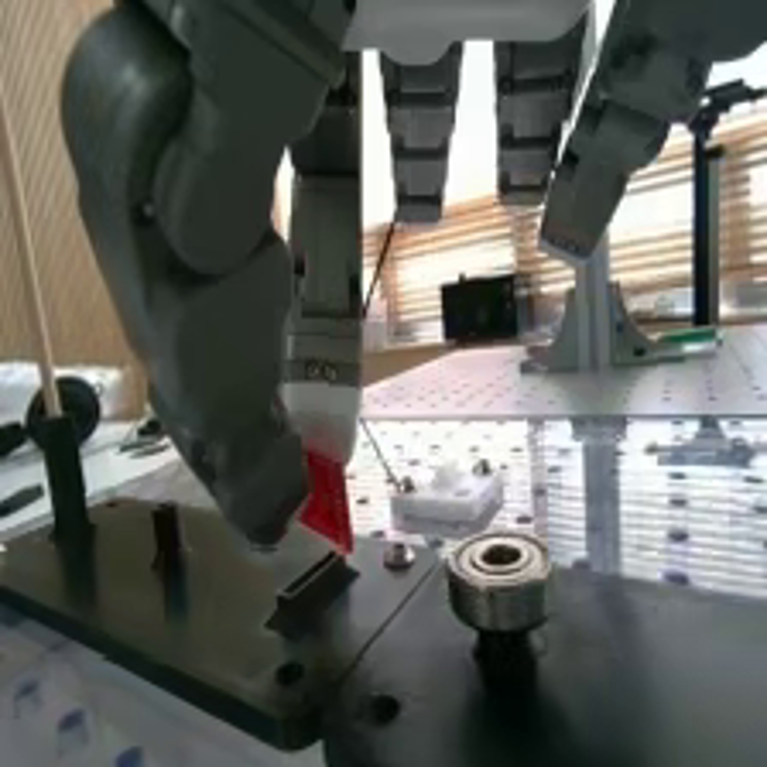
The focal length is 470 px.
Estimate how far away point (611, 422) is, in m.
0.28
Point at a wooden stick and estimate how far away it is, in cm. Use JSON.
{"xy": [35, 309], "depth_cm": 20.3}
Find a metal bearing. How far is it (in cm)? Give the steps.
Location: (498, 580)
Opposite edges: (499, 532), (499, 631)
Span in pixels = 631 - 532 = 99 px
Actual span ≈ 2.0 cm
Distance = focal length * actual span / span in pixels = 470 * 2.0 / 99 = 9.5 cm
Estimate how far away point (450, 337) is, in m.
2.71
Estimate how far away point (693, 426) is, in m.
0.25
